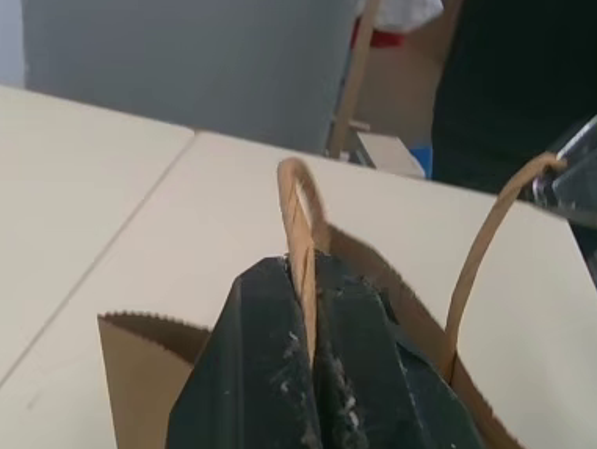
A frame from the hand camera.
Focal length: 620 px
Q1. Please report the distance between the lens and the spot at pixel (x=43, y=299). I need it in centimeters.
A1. 40.0

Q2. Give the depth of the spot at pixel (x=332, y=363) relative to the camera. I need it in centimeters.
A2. 6.6

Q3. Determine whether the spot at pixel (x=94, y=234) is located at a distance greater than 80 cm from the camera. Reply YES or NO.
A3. NO.

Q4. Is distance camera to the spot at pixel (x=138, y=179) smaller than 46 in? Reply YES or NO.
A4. YES.

